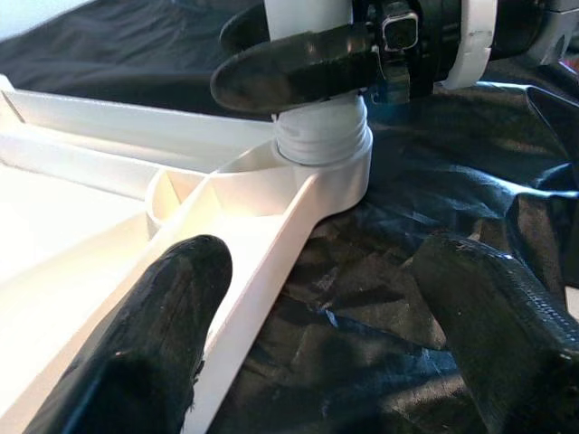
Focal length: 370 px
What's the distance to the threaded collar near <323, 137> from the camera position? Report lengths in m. Approximately 0.176 metres
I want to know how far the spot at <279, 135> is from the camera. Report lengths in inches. Approximately 7.5 inches
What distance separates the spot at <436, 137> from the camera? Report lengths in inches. Approximately 9.4 inches
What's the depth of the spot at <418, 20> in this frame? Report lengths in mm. Approximately 128 millimetres
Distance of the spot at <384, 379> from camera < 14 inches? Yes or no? Yes
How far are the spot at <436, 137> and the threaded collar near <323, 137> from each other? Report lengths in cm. Approximately 10.1 centimetres
